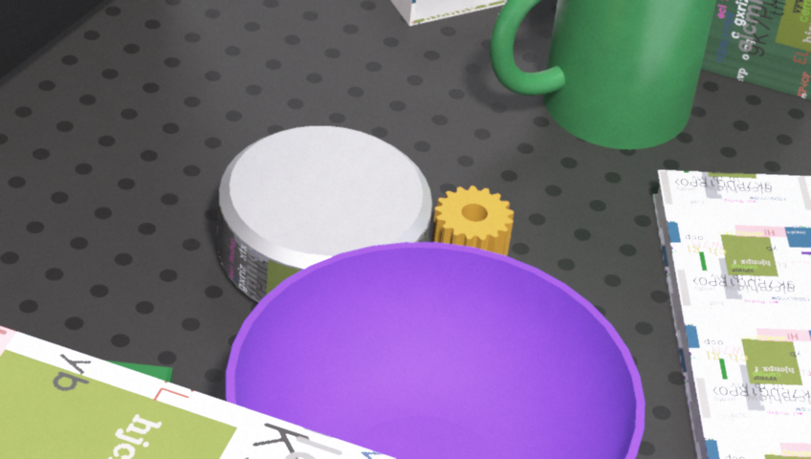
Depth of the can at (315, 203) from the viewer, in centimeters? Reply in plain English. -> It's roughly 84.6 cm from the lens.
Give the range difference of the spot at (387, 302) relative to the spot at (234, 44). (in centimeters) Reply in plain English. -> Something like -15.4 cm.
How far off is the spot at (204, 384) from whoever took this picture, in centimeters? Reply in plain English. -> It's about 81.8 cm away.
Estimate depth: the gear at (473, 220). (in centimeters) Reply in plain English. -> The depth is 88.5 cm.
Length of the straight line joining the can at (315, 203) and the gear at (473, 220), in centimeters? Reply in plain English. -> Roughly 7.5 cm.
